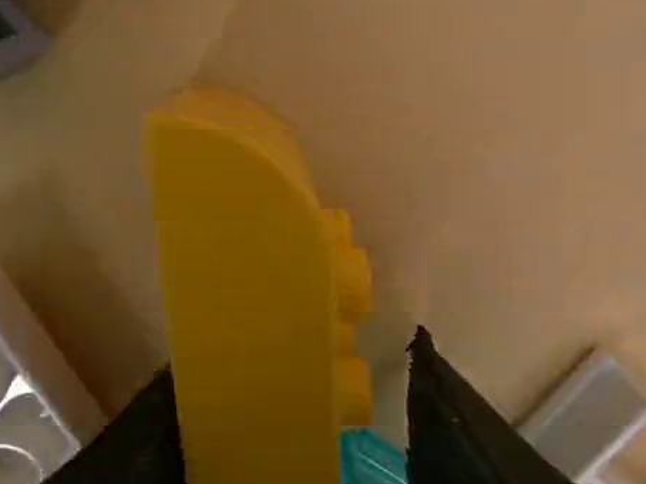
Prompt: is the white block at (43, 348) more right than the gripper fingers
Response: No

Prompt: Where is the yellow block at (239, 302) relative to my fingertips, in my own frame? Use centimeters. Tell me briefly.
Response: Approximately 0.8 cm to the left, 3.0 cm up and 1.6 cm back.

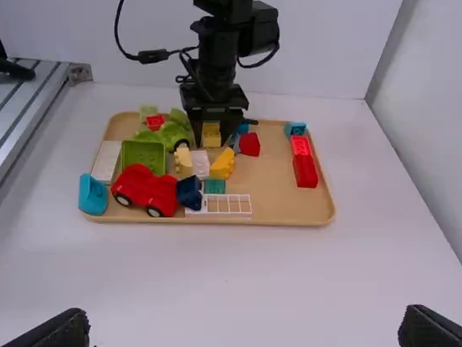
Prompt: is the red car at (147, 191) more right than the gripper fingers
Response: No

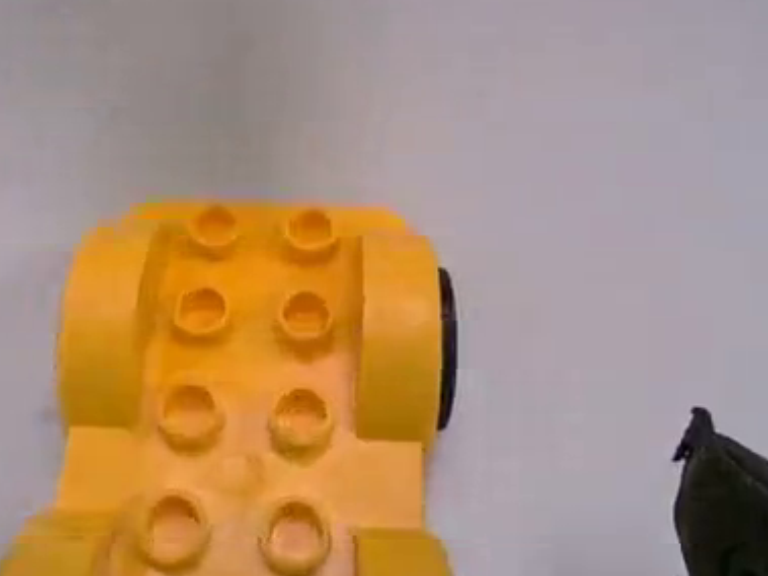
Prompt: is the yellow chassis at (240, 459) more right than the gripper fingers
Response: No

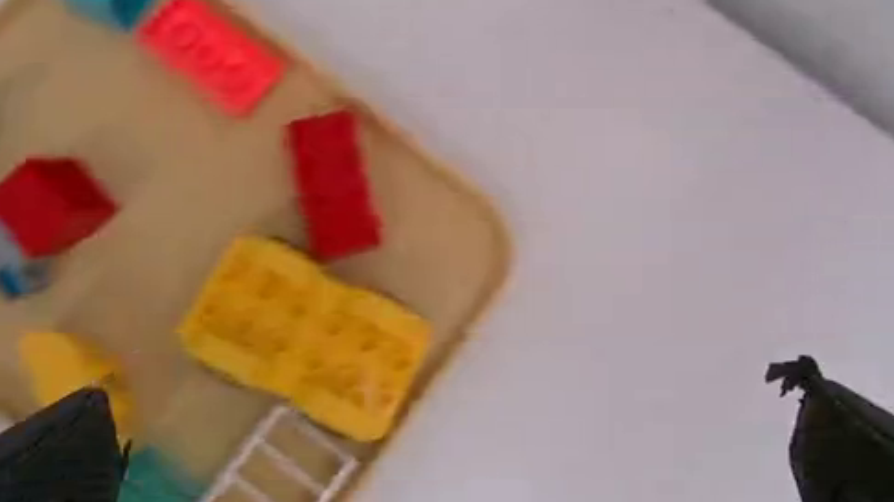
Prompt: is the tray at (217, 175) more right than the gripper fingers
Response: No

